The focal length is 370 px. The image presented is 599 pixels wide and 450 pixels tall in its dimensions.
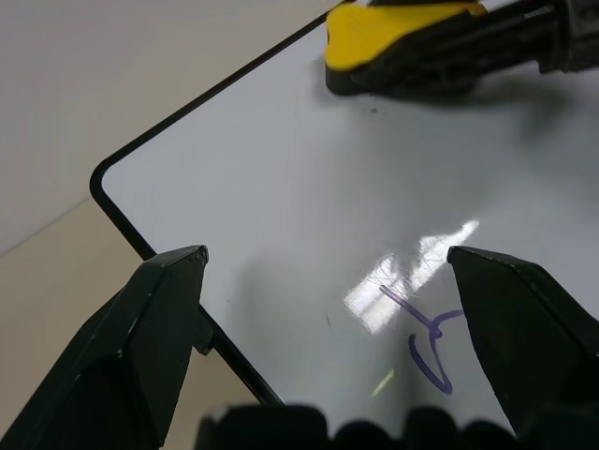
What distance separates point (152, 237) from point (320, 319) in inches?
2.81

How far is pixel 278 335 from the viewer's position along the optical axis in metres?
0.125

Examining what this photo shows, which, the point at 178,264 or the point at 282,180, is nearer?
the point at 178,264

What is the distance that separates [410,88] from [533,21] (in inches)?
1.87

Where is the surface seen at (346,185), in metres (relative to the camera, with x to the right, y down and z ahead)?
(0.019, -0.017, 0.150)

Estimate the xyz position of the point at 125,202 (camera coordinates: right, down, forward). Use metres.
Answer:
(-0.071, -0.010, 0.150)

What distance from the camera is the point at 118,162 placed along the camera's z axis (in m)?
0.161

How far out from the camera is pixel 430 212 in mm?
143

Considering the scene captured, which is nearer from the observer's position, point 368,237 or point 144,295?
point 144,295

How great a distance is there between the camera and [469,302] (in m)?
0.094

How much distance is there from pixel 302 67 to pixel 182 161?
7.7 centimetres

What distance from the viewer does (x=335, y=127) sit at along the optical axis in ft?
0.540

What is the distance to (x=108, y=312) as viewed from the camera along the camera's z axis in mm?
66

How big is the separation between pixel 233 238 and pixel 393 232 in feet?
0.200

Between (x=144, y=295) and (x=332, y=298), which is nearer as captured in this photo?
(x=144, y=295)

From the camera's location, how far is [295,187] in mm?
150

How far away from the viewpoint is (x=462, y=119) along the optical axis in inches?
6.39

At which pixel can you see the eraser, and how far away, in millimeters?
(360, 37), 157 millimeters
